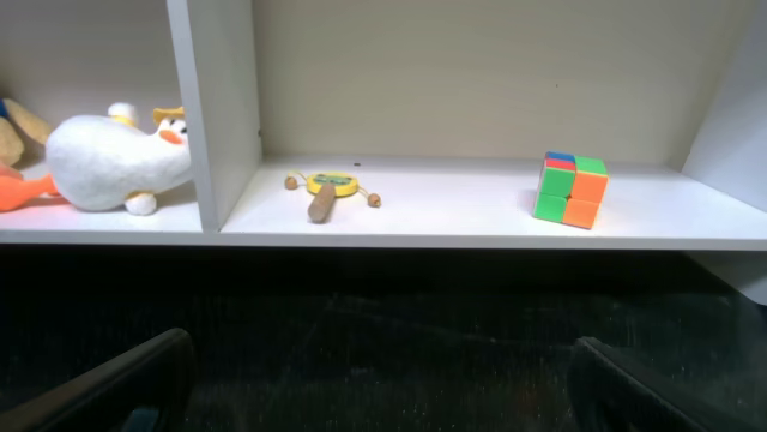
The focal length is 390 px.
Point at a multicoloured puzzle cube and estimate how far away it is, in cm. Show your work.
Location: (573, 174)
Edges: (539, 183), (603, 196)
Size in the image = √((603 − 539)² + (196 − 183)²) = 65 px
Actual size ≈ 5.3 cm
Distance from the camera = focal length × actual size ÷ size in the image = 390 × 5.3 ÷ 65 = 31.8 cm
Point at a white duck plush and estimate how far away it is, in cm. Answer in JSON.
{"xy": [115, 166], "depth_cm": 30.0}
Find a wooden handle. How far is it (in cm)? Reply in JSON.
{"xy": [324, 199], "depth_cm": 35.3}
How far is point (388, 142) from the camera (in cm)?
47.7
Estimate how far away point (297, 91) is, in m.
0.442
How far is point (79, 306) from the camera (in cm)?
34.9
